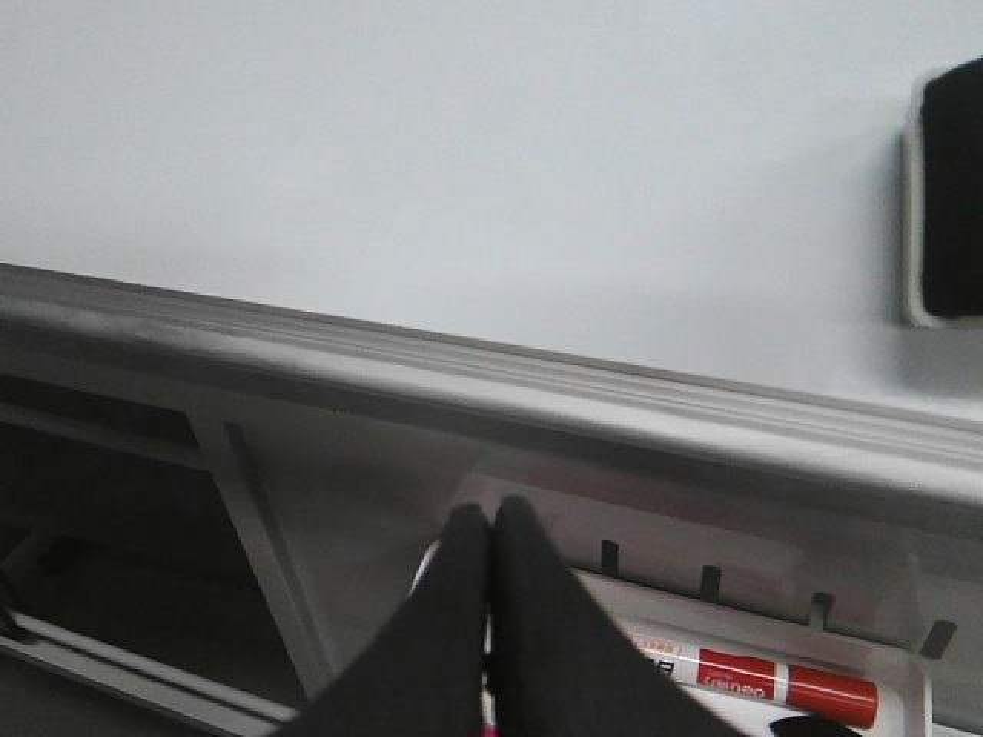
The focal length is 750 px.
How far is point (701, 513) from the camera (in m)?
0.228
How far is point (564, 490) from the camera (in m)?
0.241
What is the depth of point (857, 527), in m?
0.205
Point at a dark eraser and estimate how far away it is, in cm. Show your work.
Position in the image: (953, 191)
Endpoints: (941, 72), (941, 326)
Apparent size = 326 - 72 = 254 px
Real size ≈ 5.6 cm
Depth = focal length * real size / apparent size = 750 * 5.6 / 254 = 16.5 cm
